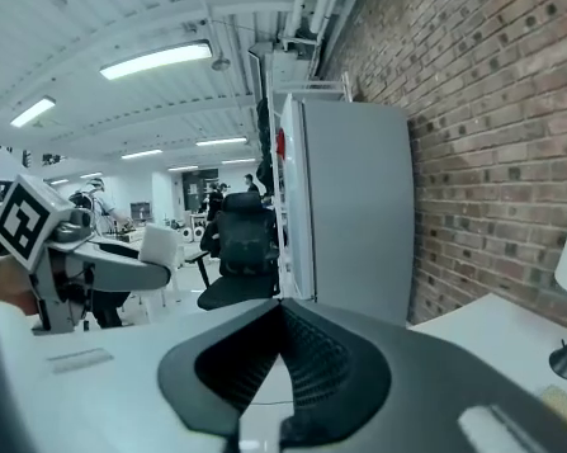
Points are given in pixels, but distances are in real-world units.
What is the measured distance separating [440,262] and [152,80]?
3.461 meters

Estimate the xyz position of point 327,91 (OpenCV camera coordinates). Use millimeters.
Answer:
(319, -942, 1151)

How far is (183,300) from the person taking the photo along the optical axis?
2048 millimetres

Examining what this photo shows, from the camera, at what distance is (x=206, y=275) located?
1.458 metres

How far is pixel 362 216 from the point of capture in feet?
2.439

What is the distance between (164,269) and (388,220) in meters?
0.811

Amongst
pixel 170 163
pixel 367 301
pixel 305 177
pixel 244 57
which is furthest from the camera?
pixel 170 163

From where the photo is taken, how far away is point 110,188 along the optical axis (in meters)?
3.573

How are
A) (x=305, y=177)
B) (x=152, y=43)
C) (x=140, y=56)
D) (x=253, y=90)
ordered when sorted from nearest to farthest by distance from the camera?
1. (x=305, y=177)
2. (x=140, y=56)
3. (x=152, y=43)
4. (x=253, y=90)

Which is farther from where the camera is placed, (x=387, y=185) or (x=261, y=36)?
(x=261, y=36)

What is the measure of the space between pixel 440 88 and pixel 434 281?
0.816 m

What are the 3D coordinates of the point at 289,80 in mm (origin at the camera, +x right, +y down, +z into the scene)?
(80, -1723, 1910)

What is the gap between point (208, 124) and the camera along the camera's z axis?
3.228m

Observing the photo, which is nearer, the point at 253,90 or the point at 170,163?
the point at 253,90

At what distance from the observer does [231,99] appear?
2697 millimetres

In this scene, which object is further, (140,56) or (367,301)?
(140,56)

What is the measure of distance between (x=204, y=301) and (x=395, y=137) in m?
1.419

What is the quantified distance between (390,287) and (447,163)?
587 millimetres

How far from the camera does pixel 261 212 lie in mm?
1589

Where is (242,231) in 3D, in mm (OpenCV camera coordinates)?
(-340, 45, 1598)

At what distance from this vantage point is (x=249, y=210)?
157.7cm

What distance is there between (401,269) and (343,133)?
2.144 feet

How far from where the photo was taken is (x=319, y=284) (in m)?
0.778
